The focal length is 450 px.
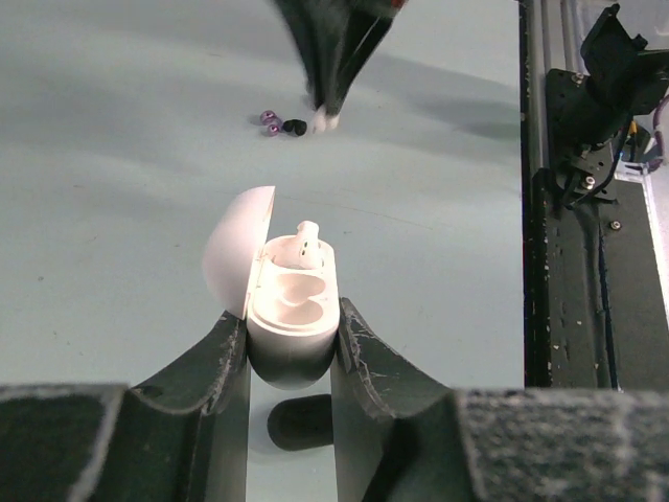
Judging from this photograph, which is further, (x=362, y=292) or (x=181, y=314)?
(x=362, y=292)

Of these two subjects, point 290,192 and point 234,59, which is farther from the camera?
point 234,59

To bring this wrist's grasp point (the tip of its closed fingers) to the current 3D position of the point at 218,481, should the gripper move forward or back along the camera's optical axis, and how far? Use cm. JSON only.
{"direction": "back", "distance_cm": 8.1}

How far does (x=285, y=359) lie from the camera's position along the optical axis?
0.110 m

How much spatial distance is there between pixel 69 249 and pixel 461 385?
386 millimetres

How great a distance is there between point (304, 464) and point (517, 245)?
0.306m

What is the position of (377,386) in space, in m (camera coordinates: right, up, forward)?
(0.007, -0.023, 0.079)

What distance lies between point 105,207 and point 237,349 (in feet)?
1.328

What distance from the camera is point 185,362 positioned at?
8.9 centimetres

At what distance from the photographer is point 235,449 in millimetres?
86

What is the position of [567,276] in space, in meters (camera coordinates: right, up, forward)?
(0.234, -0.026, 0.471)

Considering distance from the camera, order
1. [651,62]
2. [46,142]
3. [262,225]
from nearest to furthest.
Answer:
[262,225] → [651,62] → [46,142]

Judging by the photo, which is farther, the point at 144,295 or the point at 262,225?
the point at 144,295

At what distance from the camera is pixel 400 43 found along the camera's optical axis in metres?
0.610

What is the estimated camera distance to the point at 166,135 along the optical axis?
489mm

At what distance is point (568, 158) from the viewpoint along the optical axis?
53.2cm

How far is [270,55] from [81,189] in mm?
286

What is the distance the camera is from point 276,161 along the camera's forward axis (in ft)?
1.614

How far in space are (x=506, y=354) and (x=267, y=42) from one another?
466 millimetres

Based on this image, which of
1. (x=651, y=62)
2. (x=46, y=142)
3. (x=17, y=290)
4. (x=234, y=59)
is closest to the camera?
(x=17, y=290)

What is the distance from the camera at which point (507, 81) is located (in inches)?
23.69

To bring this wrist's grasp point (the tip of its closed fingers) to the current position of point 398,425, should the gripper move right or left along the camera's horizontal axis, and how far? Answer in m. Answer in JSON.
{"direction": "right", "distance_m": 0.019}

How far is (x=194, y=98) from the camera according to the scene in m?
0.519

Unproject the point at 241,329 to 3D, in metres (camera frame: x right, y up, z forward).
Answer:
(-0.023, -0.020, 0.112)

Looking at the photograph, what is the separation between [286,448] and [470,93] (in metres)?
0.472

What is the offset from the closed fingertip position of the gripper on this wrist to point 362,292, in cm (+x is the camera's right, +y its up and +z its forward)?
(3.8, -2.0, 28.7)

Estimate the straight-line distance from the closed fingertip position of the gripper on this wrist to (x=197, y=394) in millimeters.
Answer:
78
